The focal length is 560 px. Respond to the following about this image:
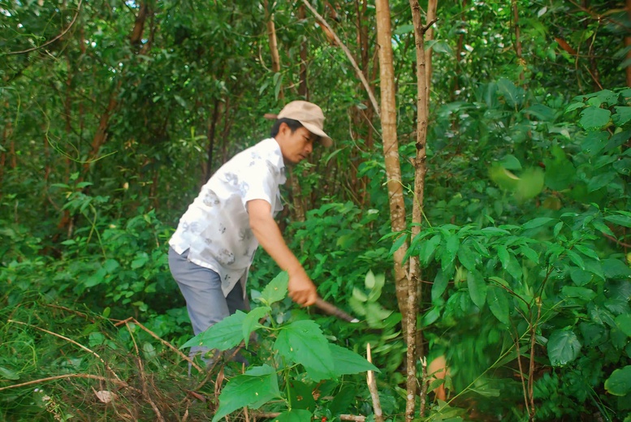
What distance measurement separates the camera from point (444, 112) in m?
2.56

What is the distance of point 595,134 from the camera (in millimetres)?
2012

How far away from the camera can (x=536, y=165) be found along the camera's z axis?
100 inches

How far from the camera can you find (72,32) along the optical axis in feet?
14.8

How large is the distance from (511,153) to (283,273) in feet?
5.06

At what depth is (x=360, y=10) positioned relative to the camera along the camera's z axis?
14.5 feet

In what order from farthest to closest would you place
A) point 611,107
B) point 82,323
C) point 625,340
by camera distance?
point 82,323
point 611,107
point 625,340

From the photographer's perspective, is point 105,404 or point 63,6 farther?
point 63,6

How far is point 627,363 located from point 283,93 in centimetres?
328

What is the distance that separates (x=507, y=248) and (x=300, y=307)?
1.27m

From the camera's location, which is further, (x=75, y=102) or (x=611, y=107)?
(x=75, y=102)

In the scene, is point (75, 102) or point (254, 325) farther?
point (75, 102)

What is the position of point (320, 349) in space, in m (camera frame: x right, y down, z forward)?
(0.01, 0.31, 1.26)

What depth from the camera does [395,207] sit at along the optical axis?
7.51ft

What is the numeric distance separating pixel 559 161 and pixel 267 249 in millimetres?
1174

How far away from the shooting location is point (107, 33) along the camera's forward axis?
5.11m

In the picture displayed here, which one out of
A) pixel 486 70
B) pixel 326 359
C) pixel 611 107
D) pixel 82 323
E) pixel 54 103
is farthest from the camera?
pixel 54 103

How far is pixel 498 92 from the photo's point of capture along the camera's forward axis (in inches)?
102

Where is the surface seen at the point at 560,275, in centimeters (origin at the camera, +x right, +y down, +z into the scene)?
(70, 19, 162)

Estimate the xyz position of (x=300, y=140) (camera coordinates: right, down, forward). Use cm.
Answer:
(-7, -33, 267)

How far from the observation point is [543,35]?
3.12 m

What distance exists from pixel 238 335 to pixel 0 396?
1.18 m

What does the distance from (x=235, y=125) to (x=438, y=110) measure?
3.43 metres
